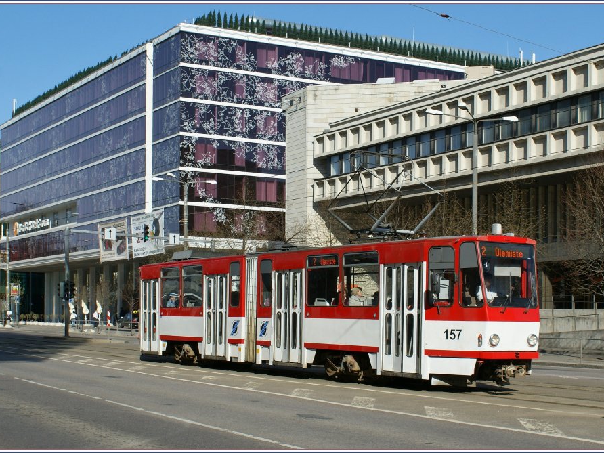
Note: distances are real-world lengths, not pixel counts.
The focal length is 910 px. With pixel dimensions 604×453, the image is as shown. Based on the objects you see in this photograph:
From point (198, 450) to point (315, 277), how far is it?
36.5 feet

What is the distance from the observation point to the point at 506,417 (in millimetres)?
13388

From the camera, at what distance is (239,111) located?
79597 millimetres

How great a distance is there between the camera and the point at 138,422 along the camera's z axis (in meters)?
13.0

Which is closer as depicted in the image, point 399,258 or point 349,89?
point 399,258

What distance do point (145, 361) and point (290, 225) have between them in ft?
115

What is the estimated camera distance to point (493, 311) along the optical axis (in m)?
17.3

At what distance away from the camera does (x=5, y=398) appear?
54.8 ft

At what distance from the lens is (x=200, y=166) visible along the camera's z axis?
77178 millimetres

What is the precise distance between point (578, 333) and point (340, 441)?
29.1 metres

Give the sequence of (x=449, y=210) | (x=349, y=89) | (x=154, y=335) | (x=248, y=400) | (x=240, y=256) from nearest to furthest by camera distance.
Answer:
(x=248, y=400) < (x=240, y=256) < (x=154, y=335) < (x=449, y=210) < (x=349, y=89)

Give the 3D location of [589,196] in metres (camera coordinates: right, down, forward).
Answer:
(11.43, -1.19, 35.93)

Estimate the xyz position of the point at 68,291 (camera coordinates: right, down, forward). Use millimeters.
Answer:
(-14021, 3896, 54335)

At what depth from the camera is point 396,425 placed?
12.5m

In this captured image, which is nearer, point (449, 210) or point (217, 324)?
point (217, 324)

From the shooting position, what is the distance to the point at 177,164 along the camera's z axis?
7625cm

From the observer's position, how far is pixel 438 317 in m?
17.8

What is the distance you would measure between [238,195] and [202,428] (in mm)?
66384

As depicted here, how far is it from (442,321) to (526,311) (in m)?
1.65

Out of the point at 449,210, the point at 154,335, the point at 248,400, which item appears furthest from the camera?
the point at 449,210

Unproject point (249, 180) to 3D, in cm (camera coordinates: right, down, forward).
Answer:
(-462, -405, 7965)

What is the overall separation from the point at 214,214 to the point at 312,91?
17165mm

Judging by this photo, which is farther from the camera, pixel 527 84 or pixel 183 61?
pixel 183 61
